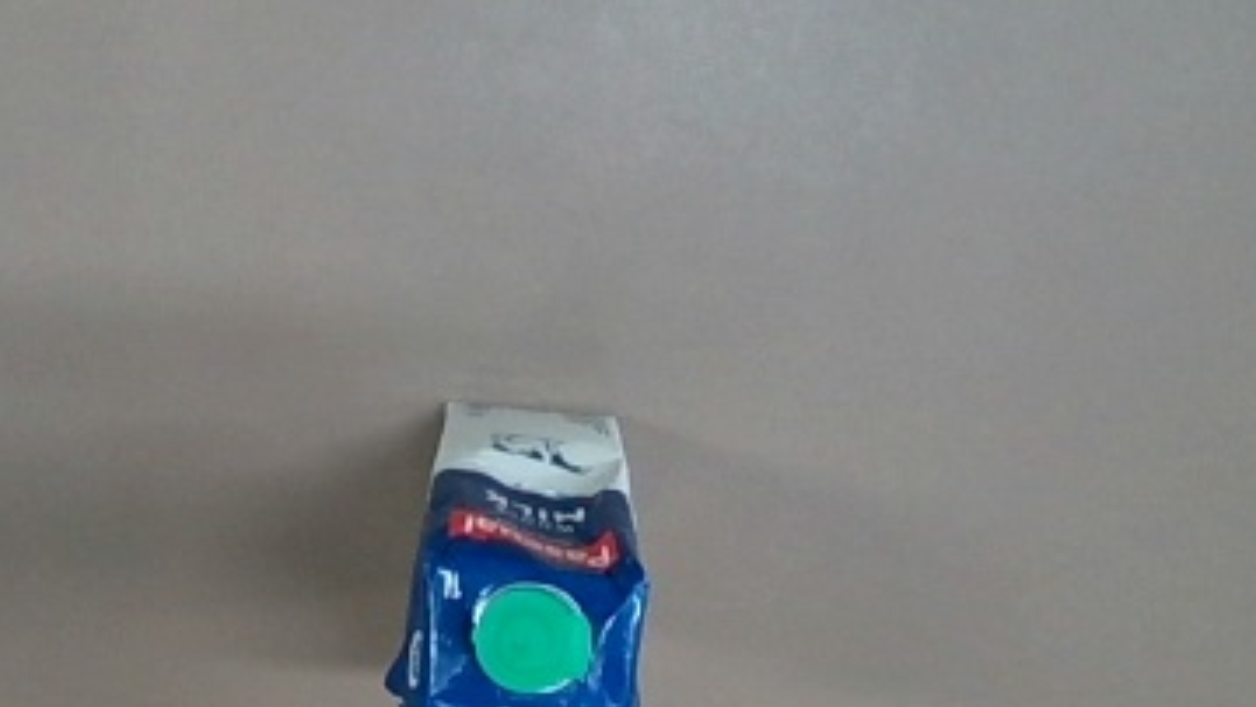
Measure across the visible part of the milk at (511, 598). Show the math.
Physical size ≈ 7.0 cm
Edge pixels: (411, 590), (641, 610)
Apparent size = √((641 − 411)² + (610 − 590)²) = 231 px
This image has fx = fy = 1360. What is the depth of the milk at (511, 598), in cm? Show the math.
Depth = focal length × physical size ÷ apparent size = 1360 × 7.0 ÷ 231 = 41.2 cm
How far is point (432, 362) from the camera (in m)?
0.592
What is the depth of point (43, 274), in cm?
58.7
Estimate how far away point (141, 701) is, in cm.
61.9
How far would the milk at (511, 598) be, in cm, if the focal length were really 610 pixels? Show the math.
Depth = focal length × physical size ÷ apparent size = 610 × 7.0 ÷ 231 = 18.5 cm
